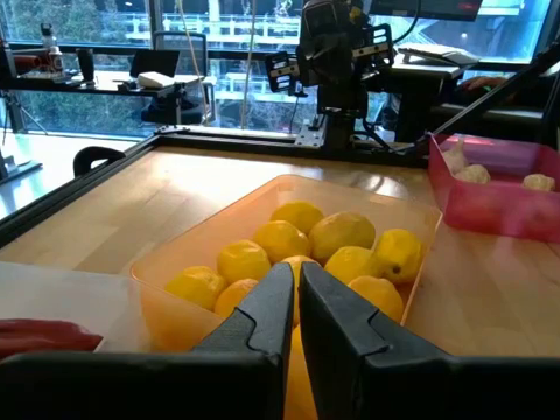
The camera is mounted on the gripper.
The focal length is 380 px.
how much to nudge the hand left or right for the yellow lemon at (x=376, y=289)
Right: 7.3 centimetres.
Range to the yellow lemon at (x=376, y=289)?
Approximately 27.5 centimetres.
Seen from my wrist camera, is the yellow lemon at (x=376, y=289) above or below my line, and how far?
Down: 9.1 centimetres.
